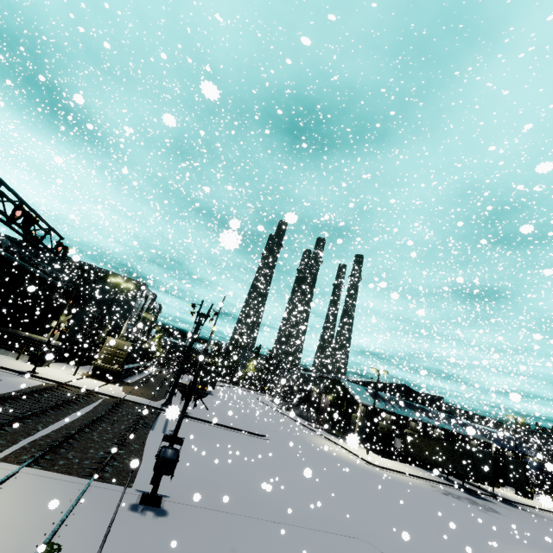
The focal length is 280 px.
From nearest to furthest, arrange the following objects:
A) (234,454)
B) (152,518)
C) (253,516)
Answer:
(152,518) → (253,516) → (234,454)

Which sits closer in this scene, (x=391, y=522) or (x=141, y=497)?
(x=141, y=497)

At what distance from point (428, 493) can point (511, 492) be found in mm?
26151

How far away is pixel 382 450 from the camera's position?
1630 inches

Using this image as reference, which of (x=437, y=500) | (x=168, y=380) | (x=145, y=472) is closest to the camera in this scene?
(x=145, y=472)

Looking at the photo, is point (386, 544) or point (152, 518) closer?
point (152, 518)

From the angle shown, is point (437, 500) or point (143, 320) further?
point (143, 320)

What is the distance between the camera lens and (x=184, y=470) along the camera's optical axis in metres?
13.1

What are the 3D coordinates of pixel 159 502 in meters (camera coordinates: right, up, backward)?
(-3.88, -7.48, -9.16)

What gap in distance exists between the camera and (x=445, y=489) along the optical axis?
27.8 meters

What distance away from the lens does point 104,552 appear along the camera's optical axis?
6.47m

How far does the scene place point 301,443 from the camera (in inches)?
1127

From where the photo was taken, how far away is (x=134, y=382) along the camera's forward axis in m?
33.5

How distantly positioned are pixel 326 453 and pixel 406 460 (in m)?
20.1

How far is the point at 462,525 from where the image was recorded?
17.8 meters

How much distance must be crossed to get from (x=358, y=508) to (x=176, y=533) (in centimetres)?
1157

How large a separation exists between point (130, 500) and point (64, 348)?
3212 centimetres

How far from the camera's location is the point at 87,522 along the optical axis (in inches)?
287

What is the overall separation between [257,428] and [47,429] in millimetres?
19226

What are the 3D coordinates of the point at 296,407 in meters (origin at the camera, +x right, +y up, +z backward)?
(4.02, -25.91, -54.72)

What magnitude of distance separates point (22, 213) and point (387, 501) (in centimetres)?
2567

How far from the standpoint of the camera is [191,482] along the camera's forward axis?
39.7ft

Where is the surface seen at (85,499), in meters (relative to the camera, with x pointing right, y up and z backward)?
(-5.66, -6.63, -8.21)
